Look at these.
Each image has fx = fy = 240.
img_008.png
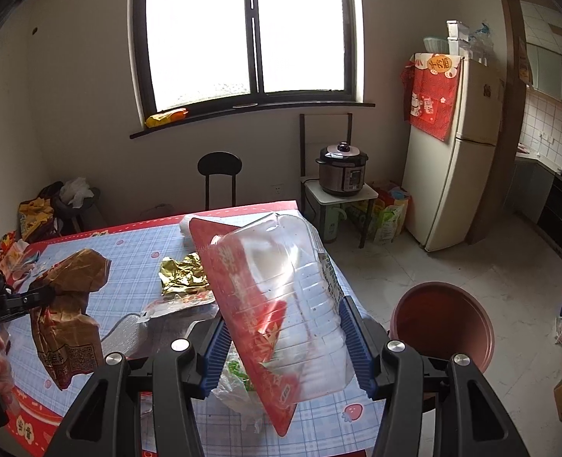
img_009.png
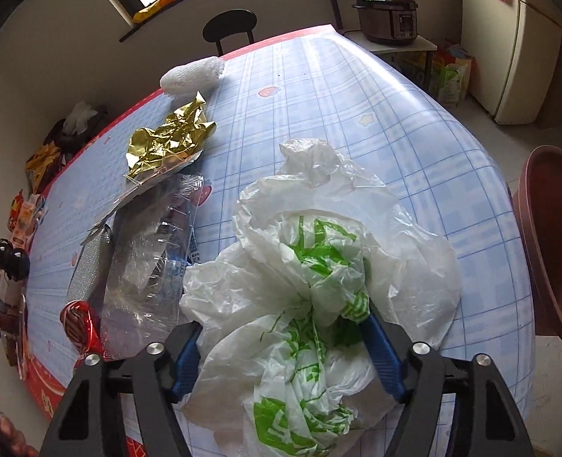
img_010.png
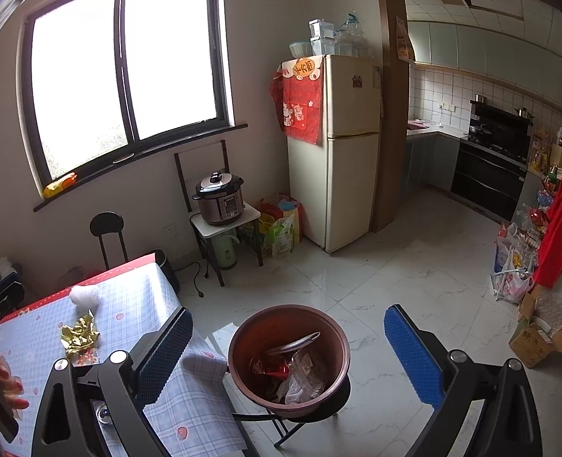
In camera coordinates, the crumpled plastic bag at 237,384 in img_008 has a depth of 229mm.
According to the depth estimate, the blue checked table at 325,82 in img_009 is 241mm from the camera.
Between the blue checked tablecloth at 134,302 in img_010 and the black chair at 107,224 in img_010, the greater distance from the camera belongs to the black chair.
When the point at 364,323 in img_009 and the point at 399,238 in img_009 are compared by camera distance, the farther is the point at 399,238 in img_009.
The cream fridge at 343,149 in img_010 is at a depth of 1344mm.
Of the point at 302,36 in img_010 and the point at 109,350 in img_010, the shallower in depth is the point at 109,350 in img_010.
